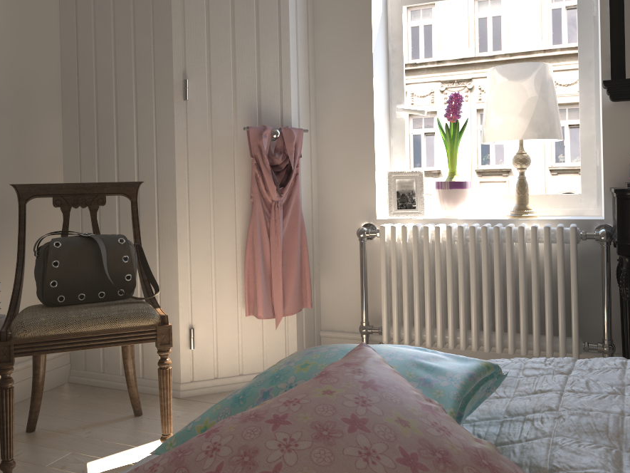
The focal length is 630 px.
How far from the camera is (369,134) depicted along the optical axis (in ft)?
9.51

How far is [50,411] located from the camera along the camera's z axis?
8.17 ft

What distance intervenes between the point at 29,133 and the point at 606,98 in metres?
2.38

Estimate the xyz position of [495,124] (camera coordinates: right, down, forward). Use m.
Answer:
(0.76, -0.47, 2.64)

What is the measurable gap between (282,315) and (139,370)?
650 mm

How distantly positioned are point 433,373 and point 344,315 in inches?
86.8

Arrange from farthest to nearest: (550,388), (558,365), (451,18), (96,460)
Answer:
(451,18) → (96,460) → (558,365) → (550,388)

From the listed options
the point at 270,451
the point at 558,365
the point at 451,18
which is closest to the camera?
the point at 270,451

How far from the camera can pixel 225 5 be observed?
258 cm

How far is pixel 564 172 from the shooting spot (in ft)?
9.29

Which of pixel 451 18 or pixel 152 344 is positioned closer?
pixel 152 344

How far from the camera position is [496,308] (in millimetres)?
2594

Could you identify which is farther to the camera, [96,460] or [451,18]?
[451,18]

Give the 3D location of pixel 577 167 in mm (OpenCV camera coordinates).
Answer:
(1166, -307, 2809)

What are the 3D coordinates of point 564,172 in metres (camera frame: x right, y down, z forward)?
(1.12, -0.29, 2.83)

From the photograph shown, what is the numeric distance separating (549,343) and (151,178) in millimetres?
1735

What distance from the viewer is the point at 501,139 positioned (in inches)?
103

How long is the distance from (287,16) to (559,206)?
1476 mm

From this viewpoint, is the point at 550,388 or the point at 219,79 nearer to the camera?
the point at 550,388

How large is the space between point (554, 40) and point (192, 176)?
1717mm

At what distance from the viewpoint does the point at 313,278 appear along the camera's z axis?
3.00 m

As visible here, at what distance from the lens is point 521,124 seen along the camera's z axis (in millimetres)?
2572

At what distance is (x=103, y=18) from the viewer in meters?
2.64
